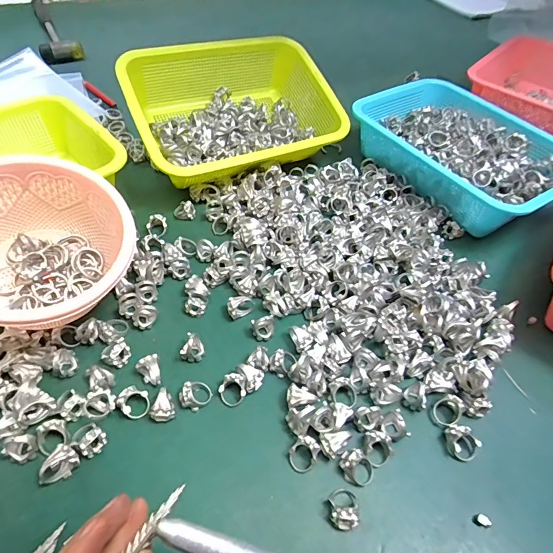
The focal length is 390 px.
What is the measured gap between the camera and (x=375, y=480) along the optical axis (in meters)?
0.302

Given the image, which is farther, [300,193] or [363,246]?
[300,193]

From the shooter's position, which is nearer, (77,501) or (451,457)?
(77,501)

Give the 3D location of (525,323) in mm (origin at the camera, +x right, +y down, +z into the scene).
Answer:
(254, 48, 408)

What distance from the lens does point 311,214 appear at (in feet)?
1.541

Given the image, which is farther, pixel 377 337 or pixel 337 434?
pixel 377 337

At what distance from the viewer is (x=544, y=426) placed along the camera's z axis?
34.8cm

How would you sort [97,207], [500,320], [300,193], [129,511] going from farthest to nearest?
[300,193] > [500,320] > [97,207] > [129,511]

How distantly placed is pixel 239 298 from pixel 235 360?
59 millimetres

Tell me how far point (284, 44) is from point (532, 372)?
0.509m

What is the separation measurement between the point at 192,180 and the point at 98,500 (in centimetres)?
35.0

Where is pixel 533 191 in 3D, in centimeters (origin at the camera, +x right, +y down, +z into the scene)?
(30.8, -10.3, 47.8)

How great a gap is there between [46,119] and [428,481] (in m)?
0.589

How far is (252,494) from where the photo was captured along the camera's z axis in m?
0.295

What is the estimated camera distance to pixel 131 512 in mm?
173

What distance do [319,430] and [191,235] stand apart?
0.263 m

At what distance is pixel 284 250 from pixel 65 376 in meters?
0.242

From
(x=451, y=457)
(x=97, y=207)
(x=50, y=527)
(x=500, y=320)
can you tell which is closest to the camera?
(x=50, y=527)

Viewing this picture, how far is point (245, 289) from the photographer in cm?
39.3

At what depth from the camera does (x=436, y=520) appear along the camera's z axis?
292mm

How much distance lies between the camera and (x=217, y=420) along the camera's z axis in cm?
32.5

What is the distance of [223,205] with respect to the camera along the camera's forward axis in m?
0.476

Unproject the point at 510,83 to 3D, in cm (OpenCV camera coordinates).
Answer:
(49.6, -41.1, 83.9)
